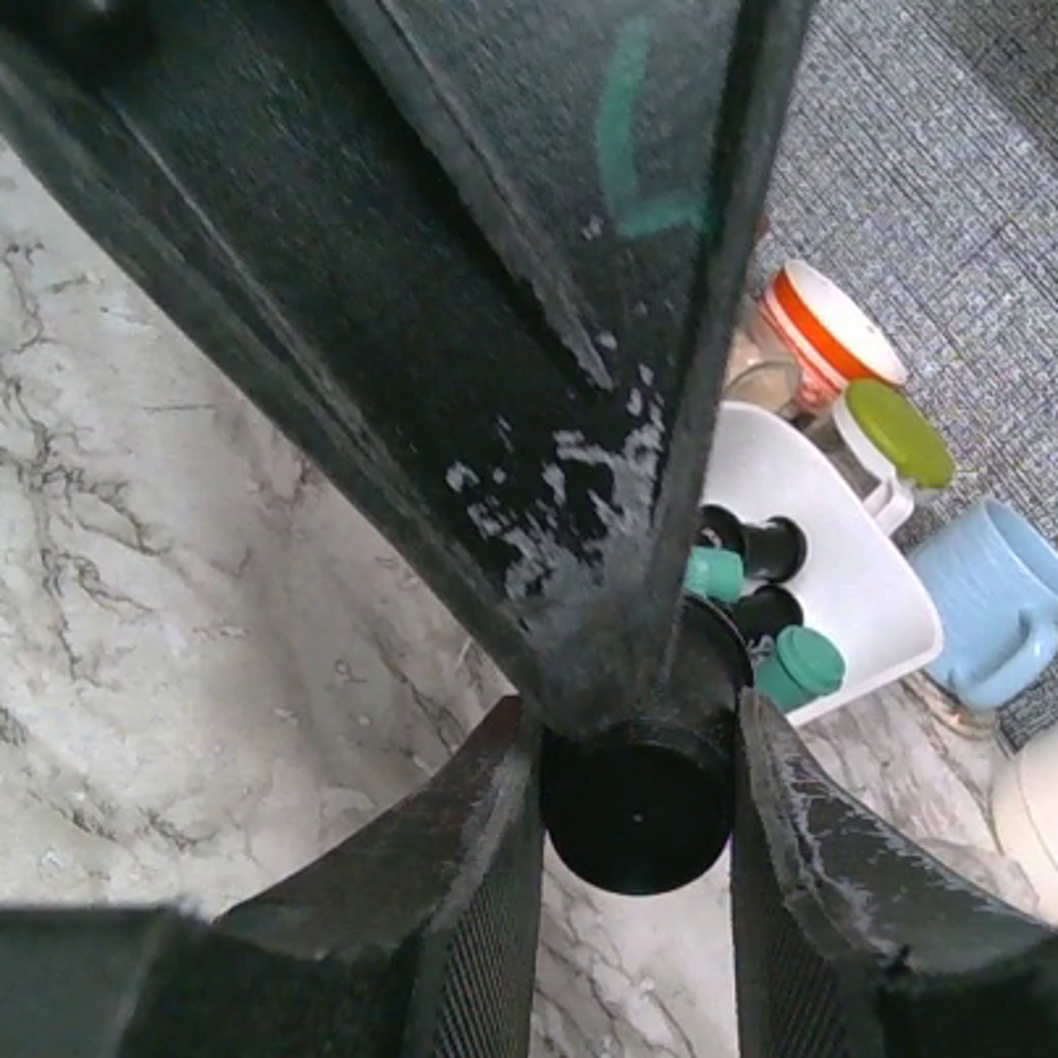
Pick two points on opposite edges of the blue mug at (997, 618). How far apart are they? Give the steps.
True size ≈ 10.3 cm
Endpoints: (923, 544), (1046, 667)
Size in the image = √((1046 - 923)² + (667 - 544)²) = 174 px
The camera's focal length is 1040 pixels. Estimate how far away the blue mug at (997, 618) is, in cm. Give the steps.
Distance = focal length · true size / size in the image = 1040 · 10.3 / 174 = 61.6 cm
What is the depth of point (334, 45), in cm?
7.7
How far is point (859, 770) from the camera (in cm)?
51.6
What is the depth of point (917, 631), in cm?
51.9
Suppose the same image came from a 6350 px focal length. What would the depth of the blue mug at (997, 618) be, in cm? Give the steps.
Distance = focal length · true size / size in the image = 6350 · 10.3 / 174 = 375.9 cm
